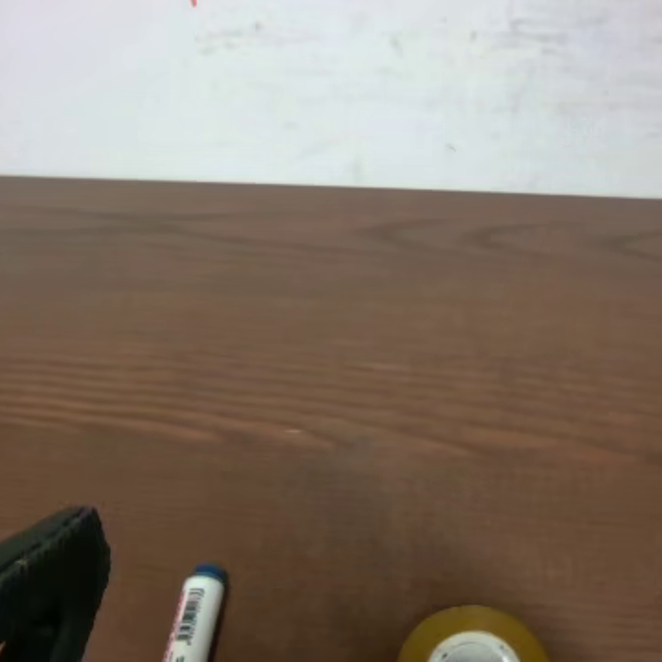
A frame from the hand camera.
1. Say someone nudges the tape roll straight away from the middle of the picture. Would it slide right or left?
right
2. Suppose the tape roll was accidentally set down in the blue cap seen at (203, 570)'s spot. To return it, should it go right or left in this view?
right
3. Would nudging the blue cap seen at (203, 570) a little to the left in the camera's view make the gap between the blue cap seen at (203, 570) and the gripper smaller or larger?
larger
